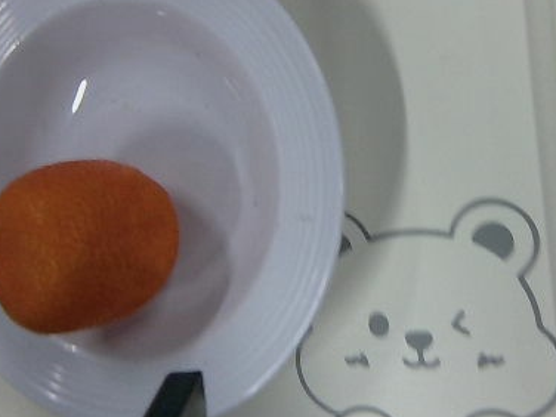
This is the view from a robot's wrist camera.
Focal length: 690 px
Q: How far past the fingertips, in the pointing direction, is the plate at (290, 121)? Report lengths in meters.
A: about 0.127 meters
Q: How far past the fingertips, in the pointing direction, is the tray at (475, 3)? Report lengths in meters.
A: about 0.130 meters
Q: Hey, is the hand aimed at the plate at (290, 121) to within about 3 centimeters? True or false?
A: false
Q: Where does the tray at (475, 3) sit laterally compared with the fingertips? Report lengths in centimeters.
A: right: 3.5 centimeters
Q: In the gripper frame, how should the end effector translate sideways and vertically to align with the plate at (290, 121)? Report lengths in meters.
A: left: 0.040 meters and up: 0.050 meters
